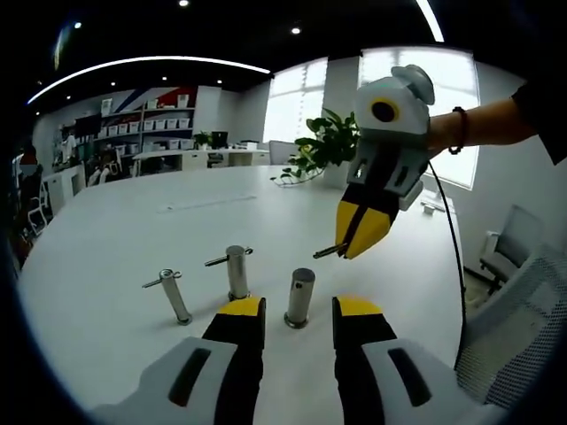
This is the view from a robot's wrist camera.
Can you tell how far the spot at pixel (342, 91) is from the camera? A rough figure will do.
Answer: 99 inches
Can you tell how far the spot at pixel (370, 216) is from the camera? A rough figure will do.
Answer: 6 inches
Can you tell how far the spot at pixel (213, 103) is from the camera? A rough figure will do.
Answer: 179 inches
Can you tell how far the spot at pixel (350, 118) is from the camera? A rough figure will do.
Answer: 29 inches
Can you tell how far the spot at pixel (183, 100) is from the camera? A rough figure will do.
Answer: 150 inches
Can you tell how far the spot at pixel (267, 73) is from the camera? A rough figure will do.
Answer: 144 inches
